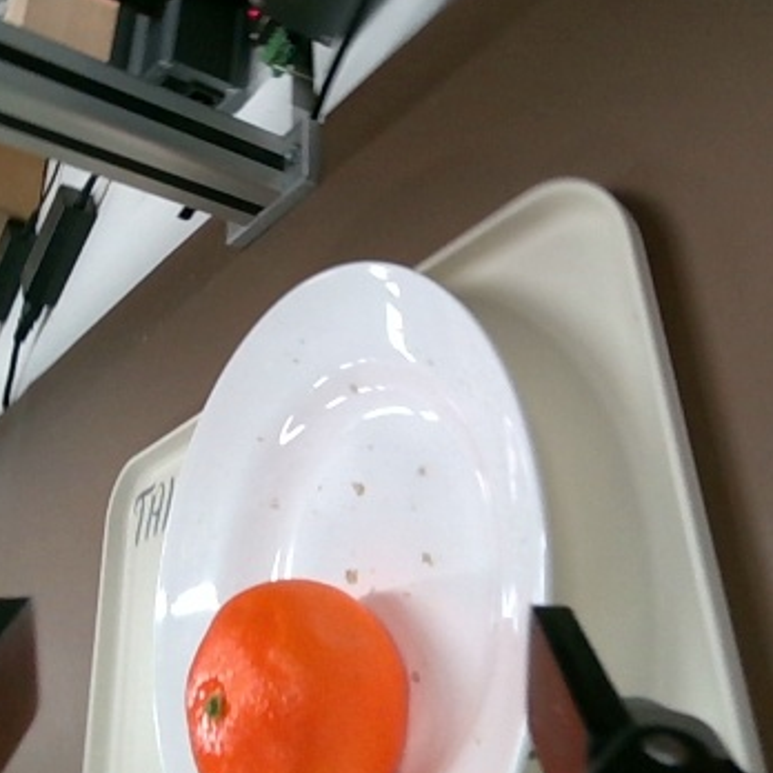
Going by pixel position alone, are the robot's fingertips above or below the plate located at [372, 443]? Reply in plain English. The robot's fingertips appear below the plate located at [372, 443] in the photo.
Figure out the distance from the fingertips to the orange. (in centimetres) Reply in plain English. About 10.7 centimetres from the orange.
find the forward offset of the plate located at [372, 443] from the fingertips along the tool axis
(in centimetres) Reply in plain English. Looks like 16.8 centimetres.
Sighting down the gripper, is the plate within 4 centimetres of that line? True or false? True
